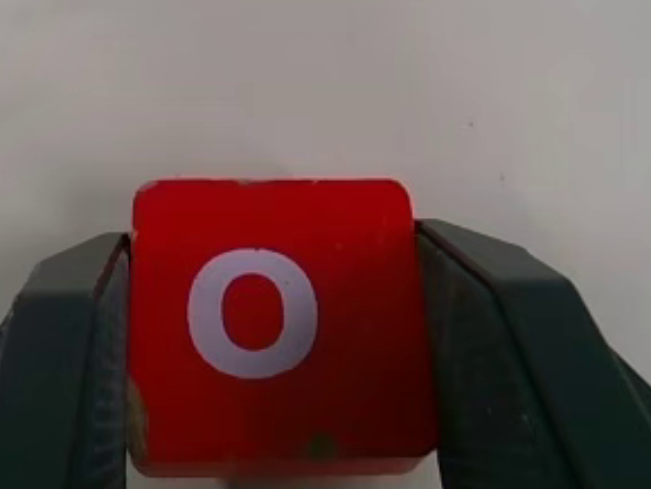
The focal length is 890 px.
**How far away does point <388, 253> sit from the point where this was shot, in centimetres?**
9.8 centimetres or so.

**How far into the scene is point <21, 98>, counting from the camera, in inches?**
Roughly 4.8 inches from the viewpoint.

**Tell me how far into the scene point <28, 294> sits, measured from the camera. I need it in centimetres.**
It's about 7.5 centimetres away.

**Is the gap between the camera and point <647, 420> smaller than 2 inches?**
no

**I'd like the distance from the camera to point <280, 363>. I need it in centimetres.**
Somewhere near 9.3 centimetres.

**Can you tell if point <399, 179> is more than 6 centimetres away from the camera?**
yes

